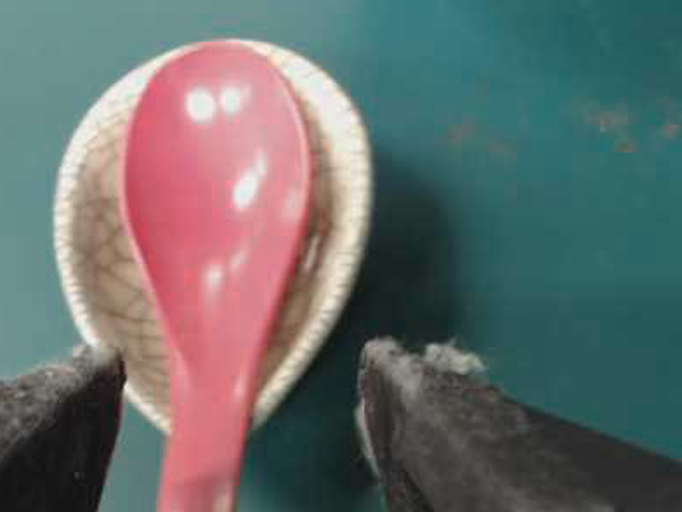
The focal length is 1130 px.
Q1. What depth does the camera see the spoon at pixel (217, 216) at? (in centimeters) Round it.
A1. 22 centimeters.

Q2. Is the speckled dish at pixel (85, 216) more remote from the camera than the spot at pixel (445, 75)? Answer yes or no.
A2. No.

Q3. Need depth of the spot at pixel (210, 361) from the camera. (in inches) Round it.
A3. 8 inches.

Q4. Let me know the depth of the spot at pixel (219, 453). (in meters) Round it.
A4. 0.18 meters.

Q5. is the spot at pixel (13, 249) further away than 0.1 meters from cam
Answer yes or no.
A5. Yes.

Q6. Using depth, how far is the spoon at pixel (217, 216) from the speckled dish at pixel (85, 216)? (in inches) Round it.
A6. 1 inch.

